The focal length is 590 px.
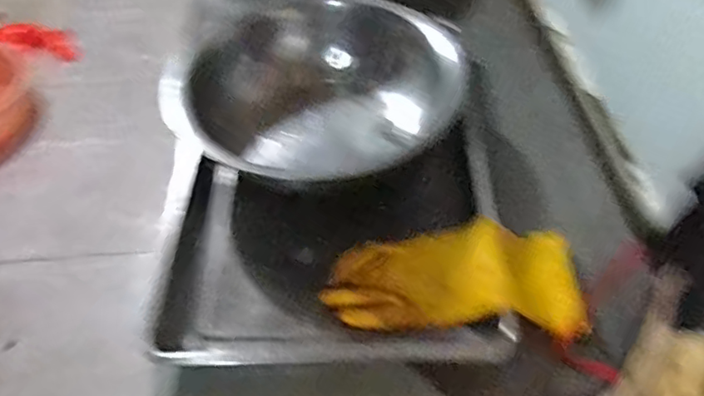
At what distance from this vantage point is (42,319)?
1.821m

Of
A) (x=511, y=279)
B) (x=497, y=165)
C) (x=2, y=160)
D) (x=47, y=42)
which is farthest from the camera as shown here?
(x=47, y=42)

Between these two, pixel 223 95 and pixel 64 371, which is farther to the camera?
pixel 64 371

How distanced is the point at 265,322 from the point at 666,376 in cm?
41.7

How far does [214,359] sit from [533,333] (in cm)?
33.6

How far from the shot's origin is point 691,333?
48.7cm

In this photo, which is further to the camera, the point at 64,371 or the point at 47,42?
the point at 47,42

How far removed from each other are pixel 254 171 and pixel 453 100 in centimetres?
29.9

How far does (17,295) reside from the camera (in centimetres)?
183.7

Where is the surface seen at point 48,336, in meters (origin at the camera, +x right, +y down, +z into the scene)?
(-0.938, 0.429, 1.823)

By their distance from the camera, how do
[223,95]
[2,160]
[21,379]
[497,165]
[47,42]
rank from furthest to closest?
[47,42] > [2,160] > [21,379] > [223,95] > [497,165]

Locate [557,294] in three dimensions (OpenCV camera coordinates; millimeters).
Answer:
(234, 110, 668)

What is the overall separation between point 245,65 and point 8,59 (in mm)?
2051

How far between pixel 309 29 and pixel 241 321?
1.533 ft

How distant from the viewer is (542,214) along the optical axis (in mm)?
789

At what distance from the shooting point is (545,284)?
2.209 feet

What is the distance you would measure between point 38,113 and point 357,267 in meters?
2.073

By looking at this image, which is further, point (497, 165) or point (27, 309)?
point (27, 309)

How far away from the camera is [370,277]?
68.2 cm

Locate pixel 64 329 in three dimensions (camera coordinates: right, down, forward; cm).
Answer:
(-89.7, 41.2, 183.9)

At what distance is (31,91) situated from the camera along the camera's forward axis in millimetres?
2188

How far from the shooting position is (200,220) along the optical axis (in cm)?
80.9

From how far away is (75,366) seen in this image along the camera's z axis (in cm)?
185.8
